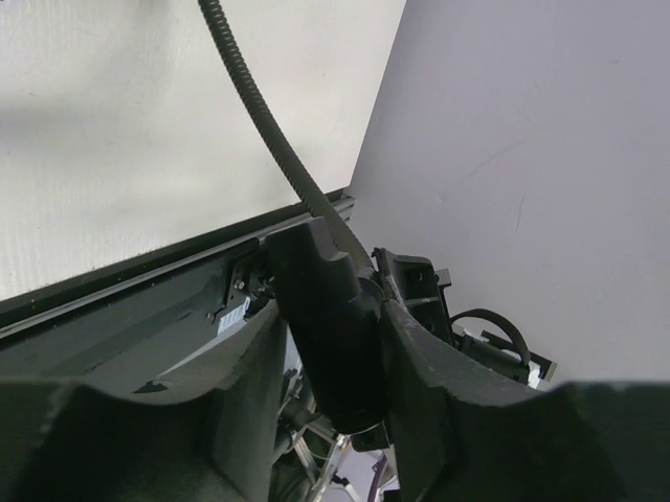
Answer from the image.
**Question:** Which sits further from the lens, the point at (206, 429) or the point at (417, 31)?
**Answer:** point at (417, 31)

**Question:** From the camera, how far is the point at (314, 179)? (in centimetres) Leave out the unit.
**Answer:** 62.9

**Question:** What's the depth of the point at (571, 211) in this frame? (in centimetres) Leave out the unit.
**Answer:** 69.2

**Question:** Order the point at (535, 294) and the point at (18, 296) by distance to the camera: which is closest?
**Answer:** point at (18, 296)

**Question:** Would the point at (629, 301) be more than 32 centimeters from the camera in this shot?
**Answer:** Yep

